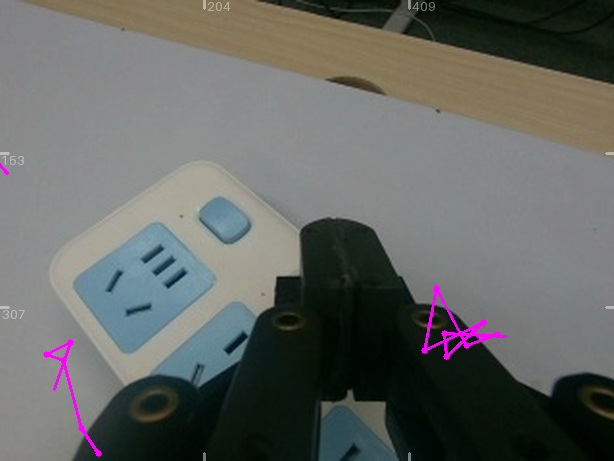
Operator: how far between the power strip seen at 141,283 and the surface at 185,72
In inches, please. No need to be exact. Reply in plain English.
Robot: Just about 6 in.
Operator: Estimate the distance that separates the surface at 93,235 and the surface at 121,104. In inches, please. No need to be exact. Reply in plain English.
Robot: Somewhere around 4 in.
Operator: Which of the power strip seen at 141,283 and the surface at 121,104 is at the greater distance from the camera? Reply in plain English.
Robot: the surface at 121,104
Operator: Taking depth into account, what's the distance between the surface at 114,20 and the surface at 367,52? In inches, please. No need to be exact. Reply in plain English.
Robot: I'd say 7 in.
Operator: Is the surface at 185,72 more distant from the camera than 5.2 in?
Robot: yes
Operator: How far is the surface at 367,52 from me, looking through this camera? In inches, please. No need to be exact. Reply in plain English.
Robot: Somewhere near 11 in.
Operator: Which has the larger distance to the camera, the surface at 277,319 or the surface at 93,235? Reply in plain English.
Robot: The surface at 93,235, I'd say.
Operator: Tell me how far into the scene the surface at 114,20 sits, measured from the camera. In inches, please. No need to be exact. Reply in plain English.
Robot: About 12 in.
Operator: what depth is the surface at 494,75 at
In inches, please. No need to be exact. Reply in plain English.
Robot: 10 in.
